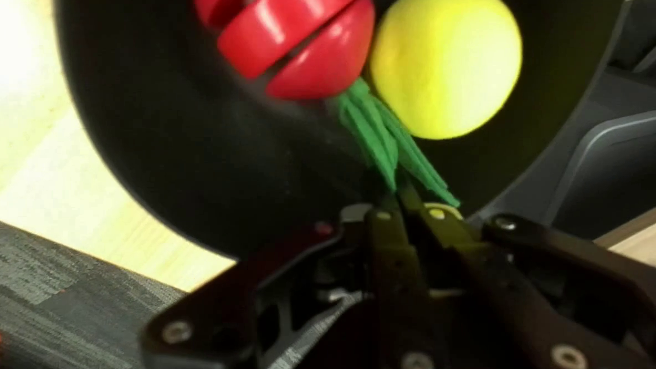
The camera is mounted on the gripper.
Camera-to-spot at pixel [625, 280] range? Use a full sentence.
The depth of the spot at pixel [625, 280] is 9.2cm.
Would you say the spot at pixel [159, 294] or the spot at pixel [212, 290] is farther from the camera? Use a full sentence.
Between the spot at pixel [159, 294] and the spot at pixel [212, 290], the more distant from the lens is the spot at pixel [159, 294].
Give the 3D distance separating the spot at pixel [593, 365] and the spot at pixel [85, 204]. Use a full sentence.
The distance from the spot at pixel [593, 365] to the spot at pixel [85, 204] is 23.3cm.
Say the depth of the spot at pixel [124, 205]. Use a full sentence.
In this image, the depth of the spot at pixel [124, 205] is roughly 22.6cm.
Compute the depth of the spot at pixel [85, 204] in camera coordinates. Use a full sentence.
The camera is separated from the spot at pixel [85, 204] by 22.0cm.
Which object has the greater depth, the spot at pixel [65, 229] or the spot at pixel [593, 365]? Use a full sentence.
Between the spot at pixel [65, 229] and the spot at pixel [593, 365], the one lying at greater depth is the spot at pixel [65, 229].
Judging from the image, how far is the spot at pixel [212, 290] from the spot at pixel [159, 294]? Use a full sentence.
distance from the spot at pixel [212, 290] to the spot at pixel [159, 294] is roughly 140.4cm
